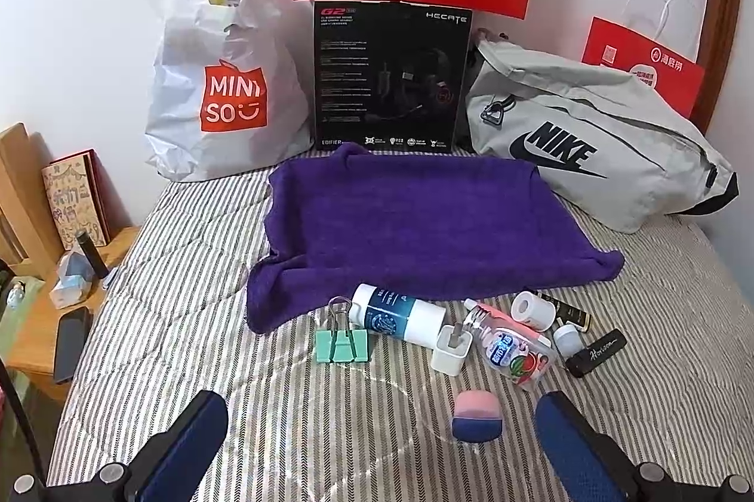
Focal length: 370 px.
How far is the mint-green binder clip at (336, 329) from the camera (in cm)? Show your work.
True size ≈ 3.8 cm
Endpoints: (317, 330), (363, 329)
Size in pixels = √((363 - 317)² + (330 - 329)²) = 46 px
Distance = focal length · true size / size in pixels = 370 · 3.8 / 46 = 30.6 cm
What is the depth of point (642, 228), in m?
0.459
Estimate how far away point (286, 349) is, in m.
0.302
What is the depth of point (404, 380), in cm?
28.8
